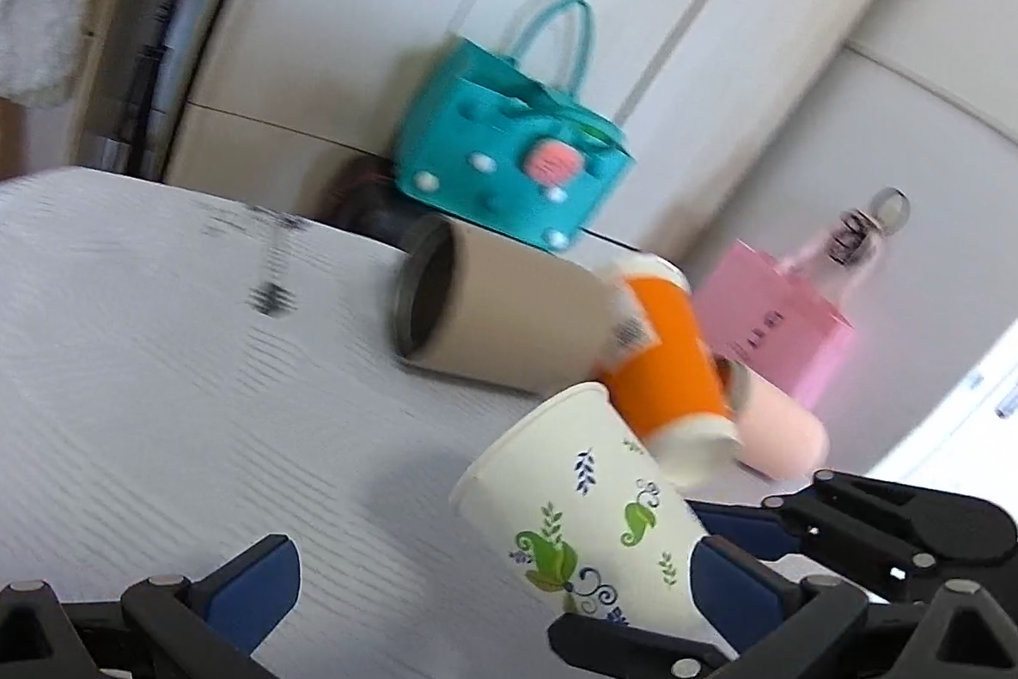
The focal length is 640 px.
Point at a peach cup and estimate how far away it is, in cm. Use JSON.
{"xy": [783, 434], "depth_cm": 42.9}
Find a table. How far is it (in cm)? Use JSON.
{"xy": [121, 378], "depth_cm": 22.6}
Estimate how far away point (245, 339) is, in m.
0.280
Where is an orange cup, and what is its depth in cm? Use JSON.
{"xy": [671, 370], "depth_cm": 36.2}
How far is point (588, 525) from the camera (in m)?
0.178
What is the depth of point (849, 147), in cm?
103.4
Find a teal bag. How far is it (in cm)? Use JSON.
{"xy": [516, 155], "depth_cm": 83.1}
